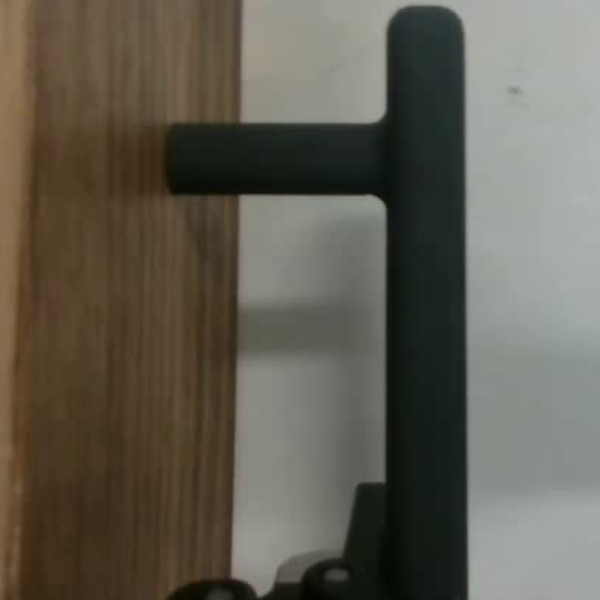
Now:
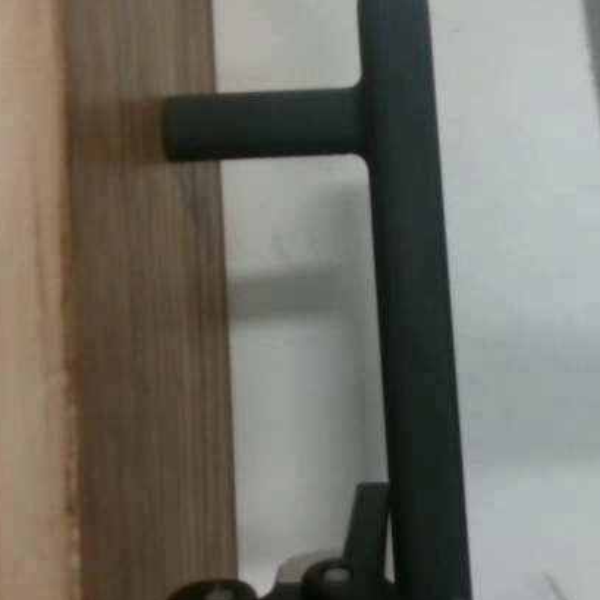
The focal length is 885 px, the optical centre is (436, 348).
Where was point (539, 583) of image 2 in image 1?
out of view
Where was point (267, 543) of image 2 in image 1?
out of view
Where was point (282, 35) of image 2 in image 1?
out of view
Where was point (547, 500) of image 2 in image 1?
out of view
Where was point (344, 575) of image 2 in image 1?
on the gripper
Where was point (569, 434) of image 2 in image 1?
out of view
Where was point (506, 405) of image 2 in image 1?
out of view
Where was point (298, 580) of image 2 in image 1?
on the gripper
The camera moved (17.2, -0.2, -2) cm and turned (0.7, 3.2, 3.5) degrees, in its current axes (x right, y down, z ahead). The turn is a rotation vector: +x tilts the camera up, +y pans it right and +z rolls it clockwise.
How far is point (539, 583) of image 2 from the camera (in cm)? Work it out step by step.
Match in image 1: out of view, so can't triangulate
Depth by eye ≈ 24.5 cm
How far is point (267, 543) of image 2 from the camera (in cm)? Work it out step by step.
Match in image 1: out of view, so can't triangulate
Depth by eye ≈ 24.8 cm
